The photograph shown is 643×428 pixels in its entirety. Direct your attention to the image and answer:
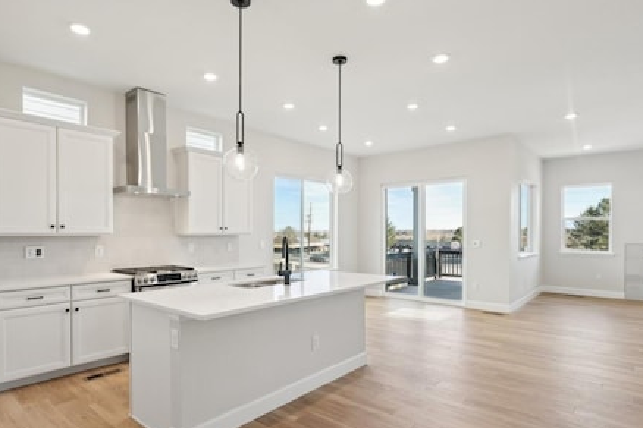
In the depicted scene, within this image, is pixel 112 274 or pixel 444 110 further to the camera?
pixel 444 110

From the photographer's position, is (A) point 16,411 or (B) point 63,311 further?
(B) point 63,311

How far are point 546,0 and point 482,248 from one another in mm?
4648

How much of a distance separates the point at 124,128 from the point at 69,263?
1650 mm

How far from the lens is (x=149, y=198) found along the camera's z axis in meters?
4.74

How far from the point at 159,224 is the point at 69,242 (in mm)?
1056

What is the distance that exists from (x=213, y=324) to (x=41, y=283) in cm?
194

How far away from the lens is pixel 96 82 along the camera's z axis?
419 cm

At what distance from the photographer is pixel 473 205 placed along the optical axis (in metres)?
6.93

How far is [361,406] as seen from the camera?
2.97 meters

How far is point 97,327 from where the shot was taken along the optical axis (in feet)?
12.0

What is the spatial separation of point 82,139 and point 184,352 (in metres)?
2.67

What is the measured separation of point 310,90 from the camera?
14.8 feet

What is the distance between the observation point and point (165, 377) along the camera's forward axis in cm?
245

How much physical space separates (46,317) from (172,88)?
2683mm

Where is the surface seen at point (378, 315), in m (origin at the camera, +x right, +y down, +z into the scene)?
(0.90, 1.66, 6.23)

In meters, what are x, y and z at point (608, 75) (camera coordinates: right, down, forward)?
(2.90, -1.40, 4.13)

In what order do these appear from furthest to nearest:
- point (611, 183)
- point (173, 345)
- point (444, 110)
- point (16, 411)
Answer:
point (611, 183)
point (444, 110)
point (16, 411)
point (173, 345)

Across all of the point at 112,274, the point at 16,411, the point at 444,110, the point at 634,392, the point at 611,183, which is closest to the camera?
the point at 16,411

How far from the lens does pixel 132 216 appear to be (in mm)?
4578

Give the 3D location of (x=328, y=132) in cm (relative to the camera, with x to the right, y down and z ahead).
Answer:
(9, -131, 643)

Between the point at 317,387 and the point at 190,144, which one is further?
the point at 190,144

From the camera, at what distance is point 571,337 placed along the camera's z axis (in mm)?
5012
